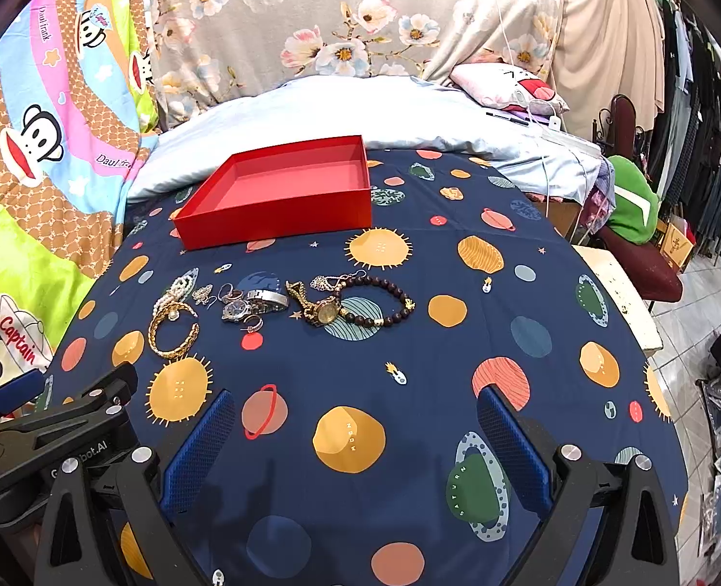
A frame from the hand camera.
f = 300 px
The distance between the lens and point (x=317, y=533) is 13.3 cm.
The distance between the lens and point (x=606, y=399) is 17.1 cm.
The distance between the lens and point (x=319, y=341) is 23.5 cm.
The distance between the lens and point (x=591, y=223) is 68.5 cm.
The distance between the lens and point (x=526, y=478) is 6.5 cm.
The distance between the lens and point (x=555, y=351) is 21.0 cm.
